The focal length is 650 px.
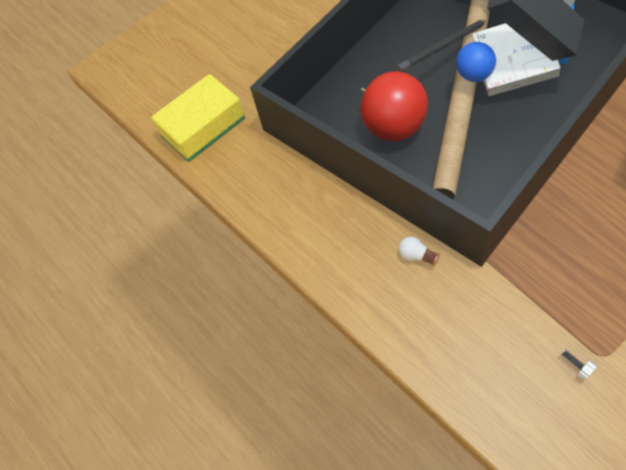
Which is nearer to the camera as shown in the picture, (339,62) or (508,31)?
(508,31)

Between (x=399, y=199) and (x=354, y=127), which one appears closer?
(x=399, y=199)

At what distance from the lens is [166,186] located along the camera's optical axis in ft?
5.95

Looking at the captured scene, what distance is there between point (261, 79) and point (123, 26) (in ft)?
5.33

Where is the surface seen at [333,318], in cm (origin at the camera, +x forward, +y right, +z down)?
(64.5, 2.1, 8.3)

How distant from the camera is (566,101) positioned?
731mm

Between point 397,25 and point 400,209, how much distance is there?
276 millimetres

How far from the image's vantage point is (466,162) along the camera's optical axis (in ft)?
2.32

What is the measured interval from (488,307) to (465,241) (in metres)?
0.07

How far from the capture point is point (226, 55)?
83.3 cm

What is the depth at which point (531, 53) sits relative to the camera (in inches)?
27.91

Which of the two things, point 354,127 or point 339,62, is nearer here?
point 354,127

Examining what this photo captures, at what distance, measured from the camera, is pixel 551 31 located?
65.0 centimetres

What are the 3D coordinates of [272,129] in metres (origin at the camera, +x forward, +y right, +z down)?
(0.746, -0.046, -0.120)

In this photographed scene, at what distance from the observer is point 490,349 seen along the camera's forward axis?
60.9 centimetres

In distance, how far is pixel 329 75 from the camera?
79.3 cm

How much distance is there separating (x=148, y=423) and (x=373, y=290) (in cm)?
102.3
